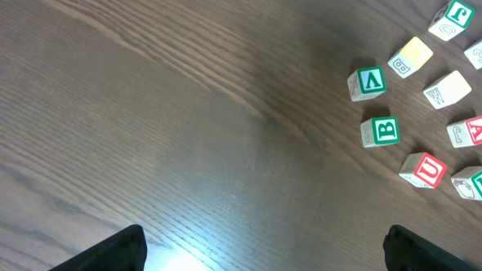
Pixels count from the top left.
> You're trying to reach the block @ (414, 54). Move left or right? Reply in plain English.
With the gripper as reference, the block @ (414, 54) sits to the right.
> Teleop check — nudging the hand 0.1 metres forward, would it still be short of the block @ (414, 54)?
Yes.
